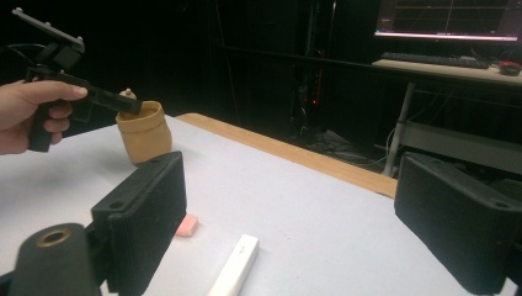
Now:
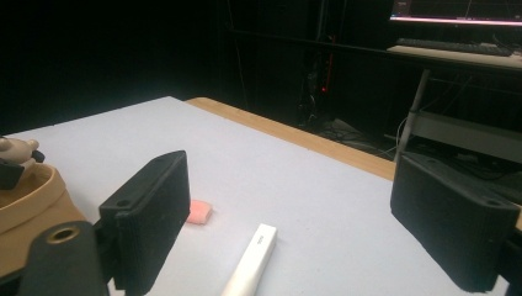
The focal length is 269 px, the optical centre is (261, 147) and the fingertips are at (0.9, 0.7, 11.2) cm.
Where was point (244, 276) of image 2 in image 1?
[225, 284]
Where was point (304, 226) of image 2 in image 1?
[286, 236]
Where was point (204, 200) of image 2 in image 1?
[191, 213]
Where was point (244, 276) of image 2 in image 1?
[225, 285]
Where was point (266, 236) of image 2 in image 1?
[248, 246]
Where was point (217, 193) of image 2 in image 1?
[203, 206]
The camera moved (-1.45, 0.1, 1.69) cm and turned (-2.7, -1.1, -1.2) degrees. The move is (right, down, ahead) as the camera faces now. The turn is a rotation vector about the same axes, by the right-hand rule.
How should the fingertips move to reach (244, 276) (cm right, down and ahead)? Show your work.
Match in image 1: (225, 284)
Lens distortion: small
With the camera's turn undone = (225, 284) rotated by (2.7, 1.1, 1.2) degrees = (228, 267)
Disparity in x = 228 - 244 = -16 px
Pixels from centre = 228 - 261 = -33 px
Depth = (focal length · move right - pixels from centre · move ahead) / disparity = (269 · (-1.45) - (-33) · 1.69) / (-16) = (-390.05 - (-55.77)) / (-16) = -334.28 / (-16) = 20.9 cm
Right of the camera = (x - centre x) · depth / focal length = (244 - 261) · 20.9 / 269 = -1.3 cm
Down from the camera = (y - centre y) · depth / focal length = (276 - 147) · 20.9 / 269 = 10.0 cm
Offset = (right, down, depth) - fingertips = (-1.3, 10.0, 20.9) - (0.9, 0.7, 11.2) = (-2.2, 9.3, 9.7) cm
Between the fingers? no
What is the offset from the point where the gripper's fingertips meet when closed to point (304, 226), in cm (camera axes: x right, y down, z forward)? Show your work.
Match in image 1: (286, 236)
Lens distortion: small
With the camera's turn undone = (286, 236) rotated by (2.7, 1.1, 1.2) degrees = (289, 223)
Disparity in x = 289 - 304 = -15 px
Pixels from centre = 289 - 261 = 28 px
Depth = (focal length · move right - pixels from centre · move ahead) / disparity = (269 · (-1.45) - 28 · 1.69) / (-15) = (-390.05 - 47.32) / (-15) = -437.37 / (-15) = 29.2 cm
Right of the camera = (x - centre x) · depth / focal length = (304 - 261) · 29.2 / 269 = 4.7 cm
Down from the camera = (y - centre y) · depth / focal length = (226 - 147) · 29.2 / 269 = 8.6 cm
Offset = (right, down, depth) - fingertips = (4.7, 8.6, 29.2) - (0.9, 0.7, 11.2) = (3.8, 7.9, 18.0) cm
Between the fingers? no
